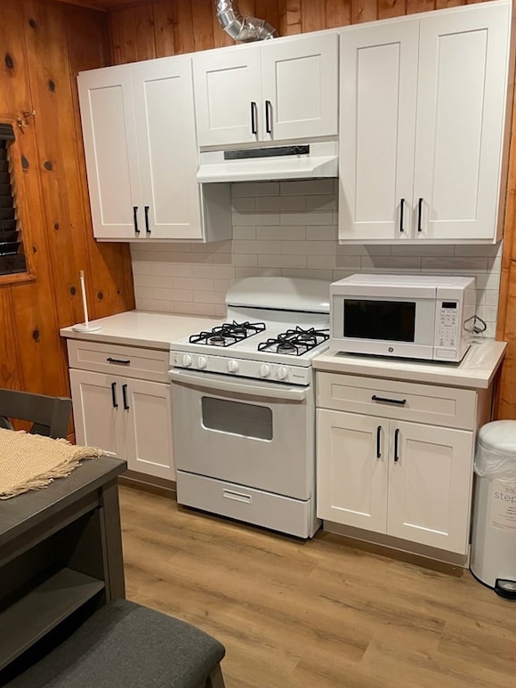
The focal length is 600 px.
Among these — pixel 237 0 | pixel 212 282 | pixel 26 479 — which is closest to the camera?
pixel 26 479

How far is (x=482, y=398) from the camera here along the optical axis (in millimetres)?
2535

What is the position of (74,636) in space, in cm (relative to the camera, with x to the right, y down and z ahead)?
(-46, 73, 148)

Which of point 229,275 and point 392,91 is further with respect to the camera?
point 229,275

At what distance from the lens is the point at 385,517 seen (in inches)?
108

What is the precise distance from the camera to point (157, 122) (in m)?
3.24

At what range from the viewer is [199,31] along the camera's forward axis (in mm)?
3329

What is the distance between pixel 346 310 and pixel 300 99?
1.02 meters

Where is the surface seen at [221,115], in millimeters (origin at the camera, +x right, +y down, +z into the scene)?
(-181, -1148, 3036)

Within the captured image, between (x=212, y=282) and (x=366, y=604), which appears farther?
(x=212, y=282)

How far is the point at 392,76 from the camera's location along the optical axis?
2617mm

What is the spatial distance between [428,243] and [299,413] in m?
0.96

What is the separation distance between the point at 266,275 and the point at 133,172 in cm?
95

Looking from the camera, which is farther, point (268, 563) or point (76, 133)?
point (76, 133)

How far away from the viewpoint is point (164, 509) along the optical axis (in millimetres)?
3272

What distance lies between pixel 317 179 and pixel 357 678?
90.8 inches

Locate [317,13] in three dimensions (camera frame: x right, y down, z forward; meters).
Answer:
(0.29, -1.64, 3.02)

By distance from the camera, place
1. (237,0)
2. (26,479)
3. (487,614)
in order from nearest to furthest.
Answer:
(26,479) → (487,614) → (237,0)

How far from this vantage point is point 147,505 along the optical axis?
10.9 ft

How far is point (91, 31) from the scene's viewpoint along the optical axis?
3.52 meters

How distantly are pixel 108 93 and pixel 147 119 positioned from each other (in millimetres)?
306

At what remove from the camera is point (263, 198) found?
339cm

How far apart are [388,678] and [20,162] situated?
296 centimetres
